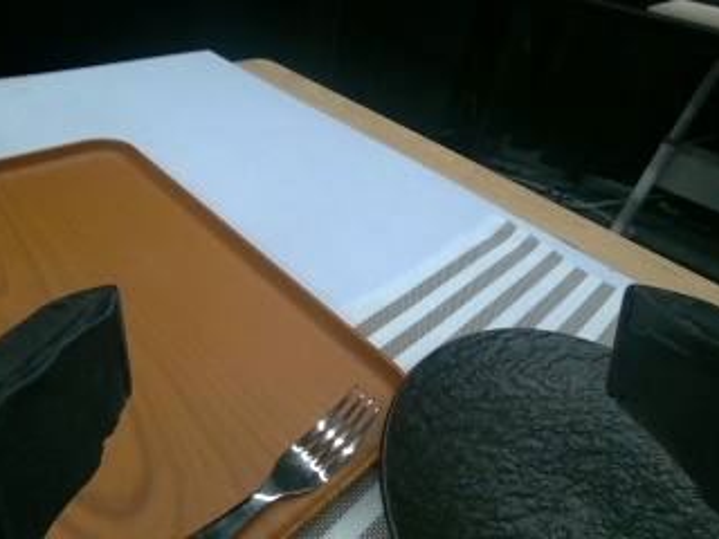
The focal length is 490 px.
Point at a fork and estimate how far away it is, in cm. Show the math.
Location: (317, 454)
Edge pixels: (276, 461), (305, 492)
Size in pixels = √((305 − 276)² + (492 − 461)²) = 42 px
True size ≈ 2.1 cm
Distance from the camera = focal length × true size / size in pixels = 490 × 2.1 / 42 = 24.5 cm
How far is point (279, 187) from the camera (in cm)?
44.1
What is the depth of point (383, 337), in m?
0.315
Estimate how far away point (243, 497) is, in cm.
22.6
